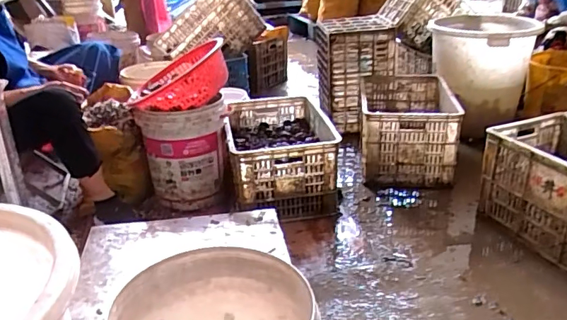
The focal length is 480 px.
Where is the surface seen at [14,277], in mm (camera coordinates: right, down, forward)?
(-449, 197, 805)

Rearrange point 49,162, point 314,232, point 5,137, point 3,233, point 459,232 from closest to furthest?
point 3,233 < point 5,137 < point 314,232 < point 459,232 < point 49,162

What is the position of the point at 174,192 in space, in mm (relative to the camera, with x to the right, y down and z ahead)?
(-387, 115, 1720)

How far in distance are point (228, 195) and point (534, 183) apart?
39.47 inches

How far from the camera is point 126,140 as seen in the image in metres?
1.74

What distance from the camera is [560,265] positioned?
4.608 feet

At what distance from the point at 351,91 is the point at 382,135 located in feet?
1.85

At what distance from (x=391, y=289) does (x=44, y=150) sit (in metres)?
1.56

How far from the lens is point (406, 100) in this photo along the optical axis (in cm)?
233.5

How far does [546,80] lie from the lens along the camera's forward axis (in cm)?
228.7

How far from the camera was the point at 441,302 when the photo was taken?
1.26m

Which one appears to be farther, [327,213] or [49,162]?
[49,162]

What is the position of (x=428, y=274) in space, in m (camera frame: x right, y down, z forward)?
(0.411, 0.325, 1.372)

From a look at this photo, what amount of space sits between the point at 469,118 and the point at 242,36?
1.34 metres

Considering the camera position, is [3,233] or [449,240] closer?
[3,233]

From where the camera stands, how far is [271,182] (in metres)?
1.61

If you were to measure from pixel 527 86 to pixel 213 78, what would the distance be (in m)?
1.52

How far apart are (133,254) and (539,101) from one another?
2025 millimetres

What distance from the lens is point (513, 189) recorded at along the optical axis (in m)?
1.53

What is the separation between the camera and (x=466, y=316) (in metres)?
1.22

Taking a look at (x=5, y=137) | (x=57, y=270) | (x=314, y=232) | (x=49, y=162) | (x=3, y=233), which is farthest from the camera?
(x=49, y=162)

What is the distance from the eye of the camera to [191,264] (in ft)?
2.73

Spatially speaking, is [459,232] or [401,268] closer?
[401,268]
